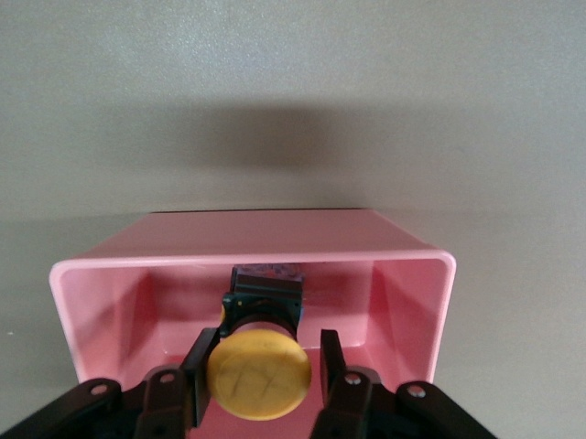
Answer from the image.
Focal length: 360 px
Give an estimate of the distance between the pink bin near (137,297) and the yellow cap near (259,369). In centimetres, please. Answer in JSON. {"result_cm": 9.0}
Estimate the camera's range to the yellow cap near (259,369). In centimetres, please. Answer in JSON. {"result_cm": 12.3}
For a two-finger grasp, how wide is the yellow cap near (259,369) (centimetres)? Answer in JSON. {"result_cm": 3.7}
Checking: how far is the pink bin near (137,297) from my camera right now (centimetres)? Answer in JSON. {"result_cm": 18.0}
